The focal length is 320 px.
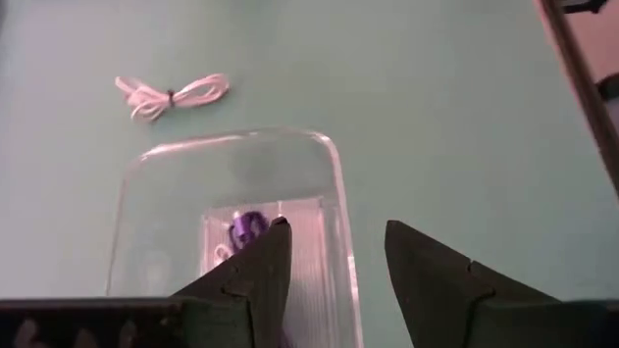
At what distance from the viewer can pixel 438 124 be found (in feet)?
1.041

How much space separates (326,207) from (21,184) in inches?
13.92

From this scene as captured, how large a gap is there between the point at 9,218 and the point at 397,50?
1.542 ft

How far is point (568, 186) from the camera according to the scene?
0.918 ft

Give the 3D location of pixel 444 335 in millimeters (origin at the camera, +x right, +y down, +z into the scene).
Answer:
(30, 35, 68)

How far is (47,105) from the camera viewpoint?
1.305ft

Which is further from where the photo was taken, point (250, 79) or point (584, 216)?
point (250, 79)

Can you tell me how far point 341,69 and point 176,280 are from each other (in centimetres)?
27.8

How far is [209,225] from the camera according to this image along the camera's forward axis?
1.031 feet

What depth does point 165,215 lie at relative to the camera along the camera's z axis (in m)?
0.325

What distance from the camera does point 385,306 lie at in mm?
269

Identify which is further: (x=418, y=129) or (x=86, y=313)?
(x=418, y=129)

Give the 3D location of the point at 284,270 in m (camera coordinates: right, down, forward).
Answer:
(-0.007, 0.027, 0.090)

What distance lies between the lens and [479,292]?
6.0cm

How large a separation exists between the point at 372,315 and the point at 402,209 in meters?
0.097

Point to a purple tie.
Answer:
(247, 225)

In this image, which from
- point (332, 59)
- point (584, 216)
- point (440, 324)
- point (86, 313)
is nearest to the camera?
point (86, 313)

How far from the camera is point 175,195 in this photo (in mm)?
331
